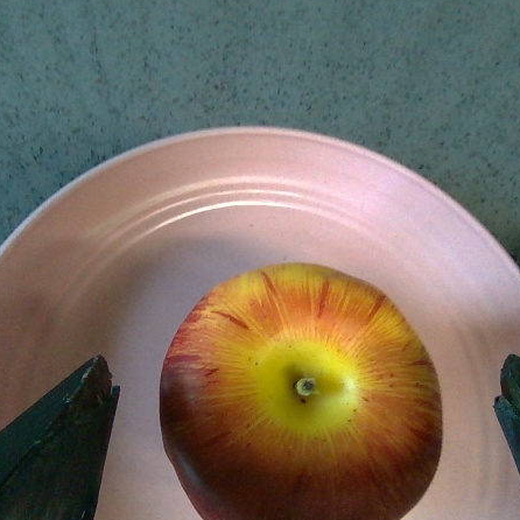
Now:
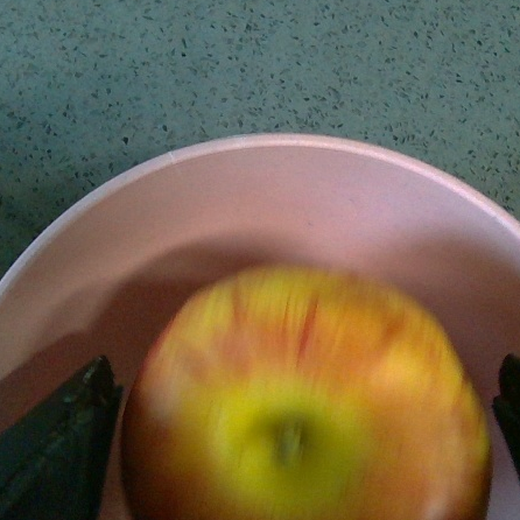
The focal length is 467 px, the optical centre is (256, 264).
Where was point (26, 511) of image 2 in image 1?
on the gripper
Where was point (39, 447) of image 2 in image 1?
on the gripper
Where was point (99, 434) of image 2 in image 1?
on the gripper
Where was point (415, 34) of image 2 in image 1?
out of view
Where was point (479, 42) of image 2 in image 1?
out of view
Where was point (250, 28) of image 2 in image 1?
out of view
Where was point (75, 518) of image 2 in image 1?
on the gripper
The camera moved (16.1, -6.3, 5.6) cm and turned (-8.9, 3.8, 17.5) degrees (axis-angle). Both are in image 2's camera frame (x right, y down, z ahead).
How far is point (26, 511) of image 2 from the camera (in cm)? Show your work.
Same point in image 1: it moves with the camera, so can't triangulate
Estimated depth ≈ 6.7 cm
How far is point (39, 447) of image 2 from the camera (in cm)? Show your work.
Same point in image 1: it moves with the camera, so can't triangulate
Estimated depth ≈ 7.0 cm
